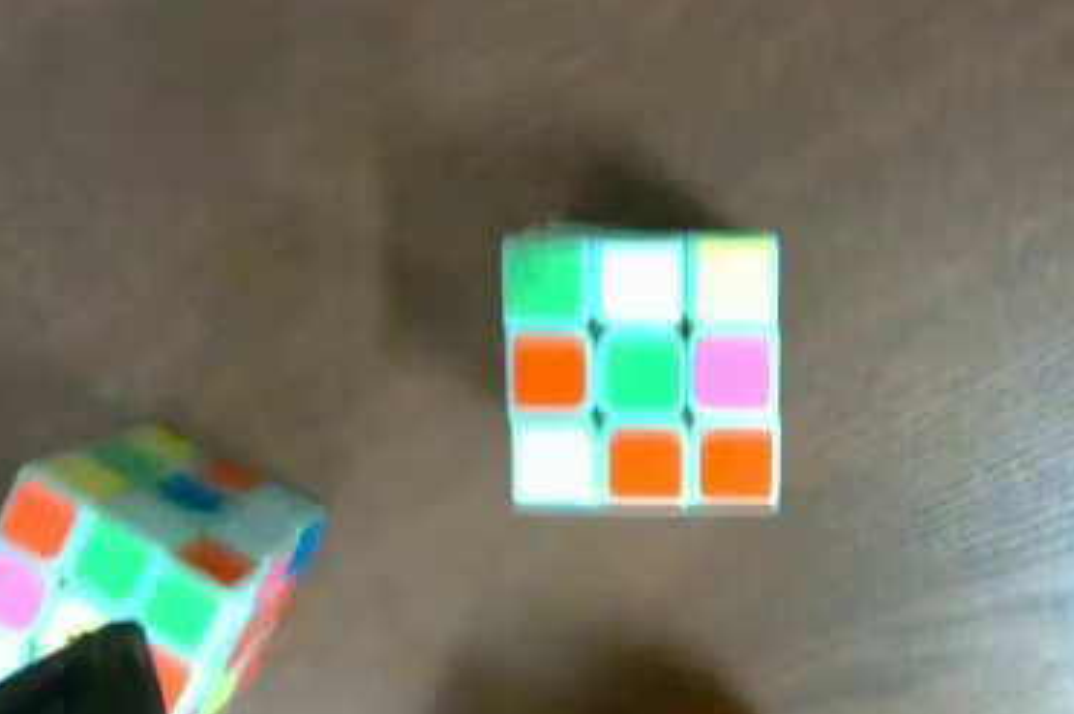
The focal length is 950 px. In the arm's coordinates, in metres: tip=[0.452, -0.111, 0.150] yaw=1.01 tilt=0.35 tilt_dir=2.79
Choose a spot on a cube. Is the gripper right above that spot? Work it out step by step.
Cube: pixel (642, 343)
Going straight down, the gripper lands at: (651, 452)
Error right in the image ≈ -0.002 m
Error up in the image ≈ 0.022 m
Image right, in the arm's axes = (cos(yaw), sin(yaw)) = (cos(1.01), sin(1.01)) = (0.532, 0.847)
Image up, in the arm's axes = (-sin(yaw), cos(yaw)) = (-0.847, 0.532)
Move = error right * image right + error up * image up = -0.002 * (0.532, 0.847) + 0.022 * (-0.847, 0.532) = (-0.020, 0.010) m
Target = tip + move = (0.452, -0.111) + (-0.020, 0.010) = (0.432, -0.101) m
Distance to move = sqrt((-0.020)^2 + 0.010^2) = 0.022 m
Lined up (within 0.02 m)? 0.022 >= 0.02, so no
